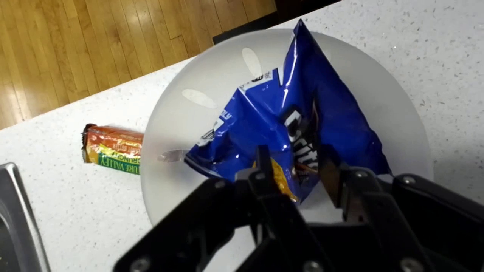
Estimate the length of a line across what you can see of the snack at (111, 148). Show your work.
True size ≈ 4.3 cm
Opposite edges: (107, 167), (116, 127)
Size in the image = sqrt((116 - 107)^2 + (167 - 127)^2) = 41 px
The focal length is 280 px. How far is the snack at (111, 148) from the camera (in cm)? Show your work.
Depth = focal length * true size / size in the image = 280 * 4.3 / 41 = 29.4 cm
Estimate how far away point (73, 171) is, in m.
0.33
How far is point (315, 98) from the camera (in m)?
0.15
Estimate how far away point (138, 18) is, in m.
1.24
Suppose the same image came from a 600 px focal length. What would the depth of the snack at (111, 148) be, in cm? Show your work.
Depth = focal length * true size / size in the image = 600 * 4.3 / 41 = 62.9 cm
